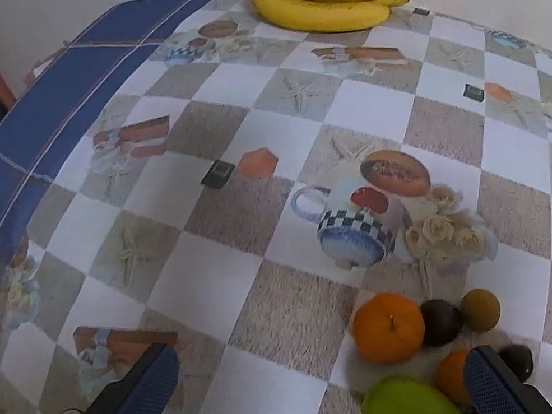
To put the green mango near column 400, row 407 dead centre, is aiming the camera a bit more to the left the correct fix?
No
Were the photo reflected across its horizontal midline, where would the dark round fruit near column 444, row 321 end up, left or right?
Right
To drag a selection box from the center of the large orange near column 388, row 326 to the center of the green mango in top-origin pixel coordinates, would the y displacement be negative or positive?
Positive
